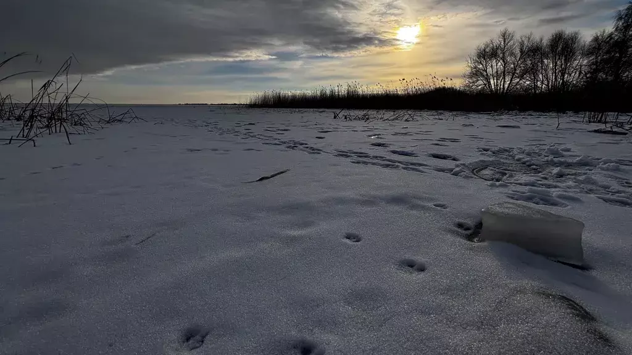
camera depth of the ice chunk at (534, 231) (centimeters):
121
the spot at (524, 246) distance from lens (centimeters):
122
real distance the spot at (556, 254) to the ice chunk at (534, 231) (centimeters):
9
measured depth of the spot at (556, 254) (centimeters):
118
